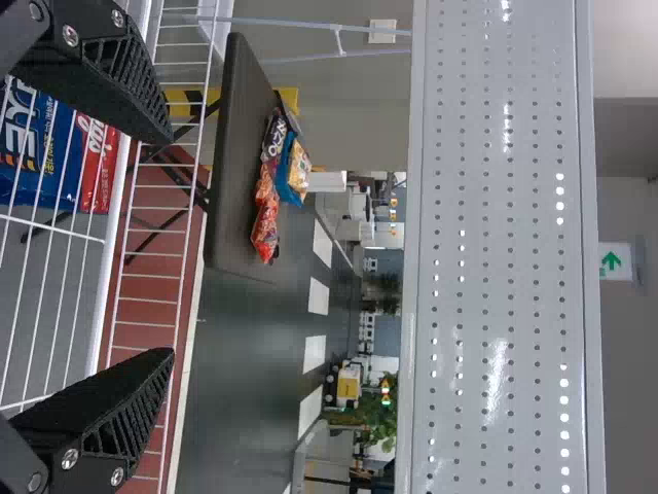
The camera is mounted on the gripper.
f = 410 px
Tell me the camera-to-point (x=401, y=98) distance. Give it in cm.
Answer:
That's 173.9 centimetres.
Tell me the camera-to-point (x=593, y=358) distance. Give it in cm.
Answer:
That's 38.5 centimetres.
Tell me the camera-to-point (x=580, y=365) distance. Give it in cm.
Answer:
That's 38.5 centimetres.
